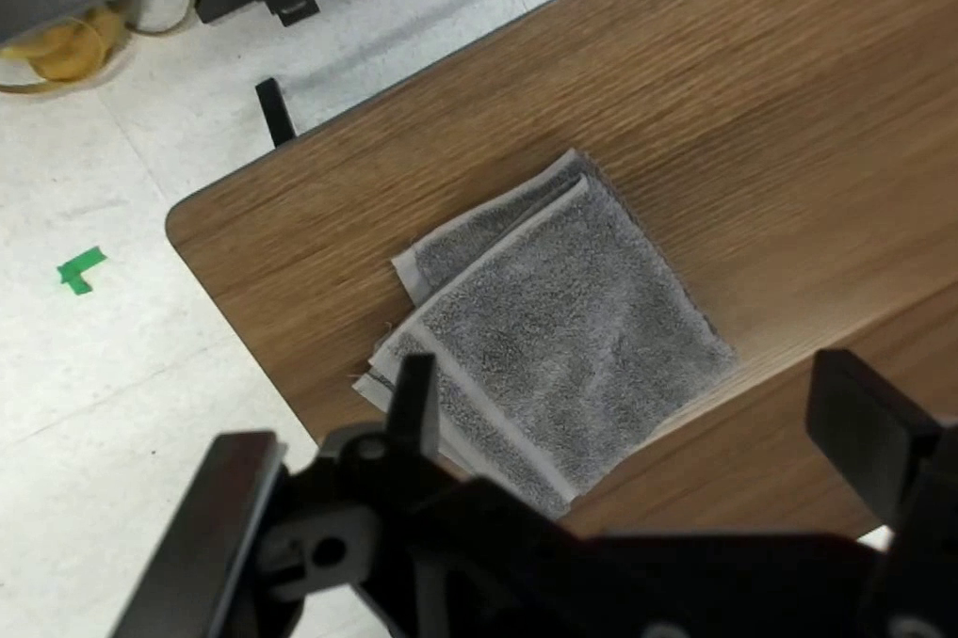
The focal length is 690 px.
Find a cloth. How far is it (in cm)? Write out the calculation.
Position in the image: (562, 328)
Opposite edges: (436, 230), (625, 455)
Size in pixels = √((625 - 436)² + (455 - 230)²) = 294 px
True size ≈ 18.1 cm
Depth = focal length · true size / size in pixels = 690 · 18.1 / 294 = 42.5 cm
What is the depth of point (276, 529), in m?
0.103
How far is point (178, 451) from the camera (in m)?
1.198
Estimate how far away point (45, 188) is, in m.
1.019
